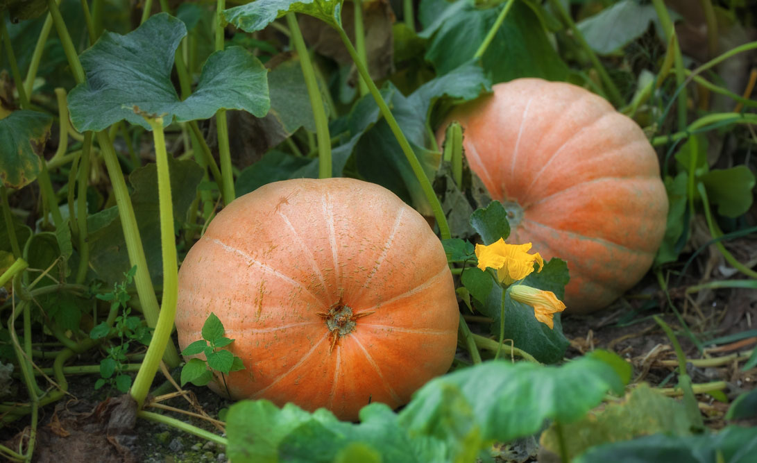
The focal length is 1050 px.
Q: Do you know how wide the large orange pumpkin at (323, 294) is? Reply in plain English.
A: Something like 0.37 m.
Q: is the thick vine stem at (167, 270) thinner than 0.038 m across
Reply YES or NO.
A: YES
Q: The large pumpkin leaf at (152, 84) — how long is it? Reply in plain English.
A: Looks like 0.26 m.
